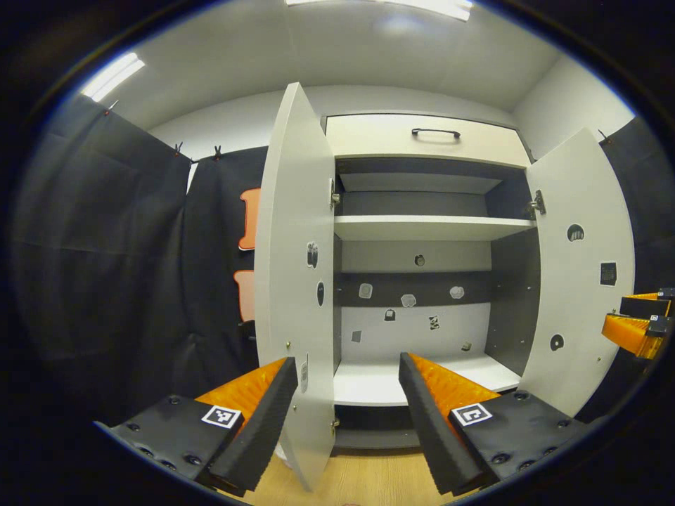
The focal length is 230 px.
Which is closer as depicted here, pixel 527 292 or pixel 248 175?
pixel 527 292

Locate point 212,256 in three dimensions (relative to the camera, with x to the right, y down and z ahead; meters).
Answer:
(-0.364, 0.012, 0.584)

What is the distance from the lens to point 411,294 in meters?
0.450

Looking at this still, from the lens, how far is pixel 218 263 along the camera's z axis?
0.589 metres

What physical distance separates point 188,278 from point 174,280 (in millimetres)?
51

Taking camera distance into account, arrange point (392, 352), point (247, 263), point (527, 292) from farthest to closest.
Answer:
1. point (247, 263)
2. point (392, 352)
3. point (527, 292)

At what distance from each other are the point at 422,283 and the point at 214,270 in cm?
56.2

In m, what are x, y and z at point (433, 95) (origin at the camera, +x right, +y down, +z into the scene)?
(0.225, -0.431, 0.375)

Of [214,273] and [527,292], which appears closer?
[527,292]

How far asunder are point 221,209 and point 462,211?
0.613 metres

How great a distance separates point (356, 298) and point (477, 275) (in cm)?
27.3

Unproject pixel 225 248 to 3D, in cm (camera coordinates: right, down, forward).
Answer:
(-32.0, -1.6, 58.5)

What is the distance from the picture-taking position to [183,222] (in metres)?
0.558

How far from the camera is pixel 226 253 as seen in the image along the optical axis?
588 millimetres

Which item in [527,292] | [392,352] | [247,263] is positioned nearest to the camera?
[527,292]

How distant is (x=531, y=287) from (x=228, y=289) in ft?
2.376

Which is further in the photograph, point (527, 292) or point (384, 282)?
point (384, 282)

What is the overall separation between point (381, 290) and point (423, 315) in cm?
11.3

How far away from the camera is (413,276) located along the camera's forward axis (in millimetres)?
450

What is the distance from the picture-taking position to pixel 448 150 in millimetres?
303

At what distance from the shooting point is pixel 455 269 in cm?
43.2

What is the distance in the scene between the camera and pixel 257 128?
52.8cm

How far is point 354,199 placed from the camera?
1.577 feet
